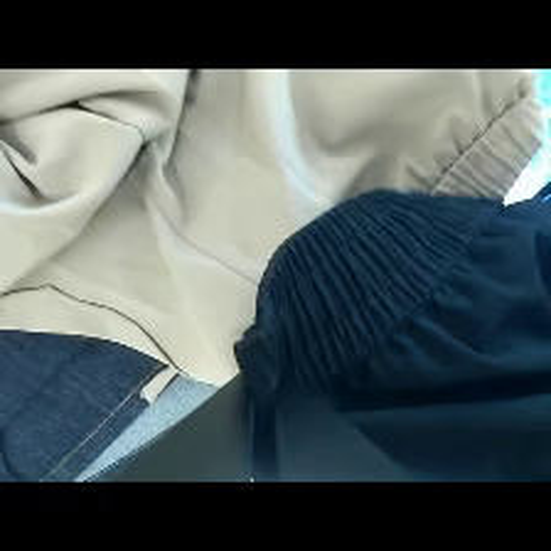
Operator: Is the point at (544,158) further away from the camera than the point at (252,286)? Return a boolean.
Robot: true
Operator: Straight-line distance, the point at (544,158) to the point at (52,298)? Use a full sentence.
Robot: The direct distance between the point at (544,158) and the point at (52,298) works out to 32.8 centimeters.
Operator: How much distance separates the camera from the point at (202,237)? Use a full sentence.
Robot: The z-distance from the camera to the point at (202,237) is 34.5 centimeters.
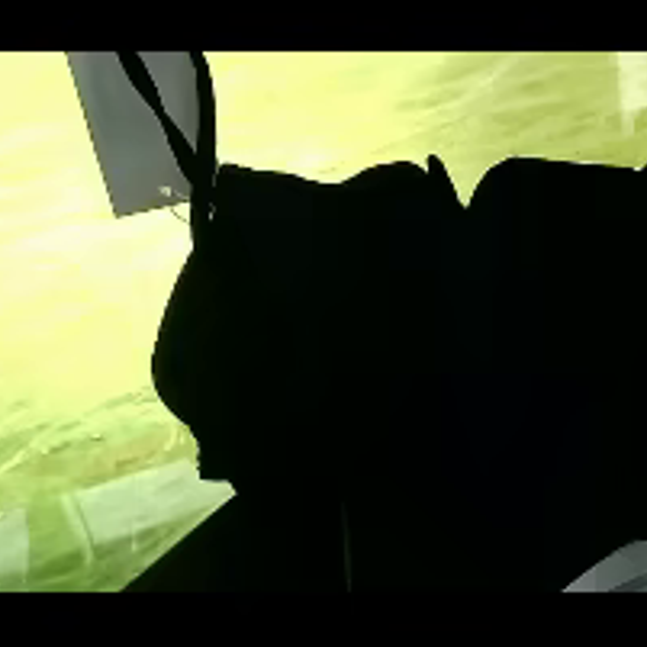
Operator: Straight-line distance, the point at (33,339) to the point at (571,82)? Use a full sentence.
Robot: The direct distance between the point at (33,339) and the point at (571,82) works out to 27.9 centimeters.
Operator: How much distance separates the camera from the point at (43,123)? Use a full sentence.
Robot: The z-distance from the camera to the point at (43,123) is 30.3 centimeters.
